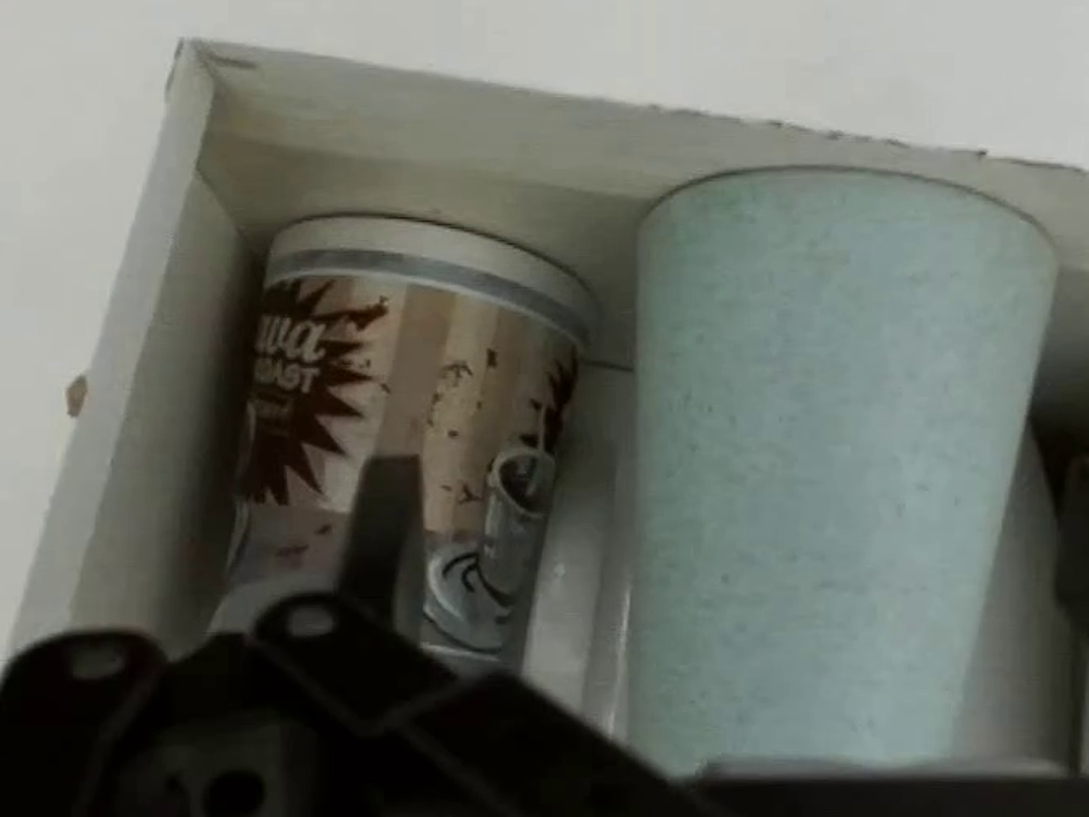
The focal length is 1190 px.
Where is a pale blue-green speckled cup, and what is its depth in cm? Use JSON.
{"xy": [848, 287], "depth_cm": 22.0}
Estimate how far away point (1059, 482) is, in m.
0.368
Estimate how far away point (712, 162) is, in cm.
22.7
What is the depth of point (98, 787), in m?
0.093
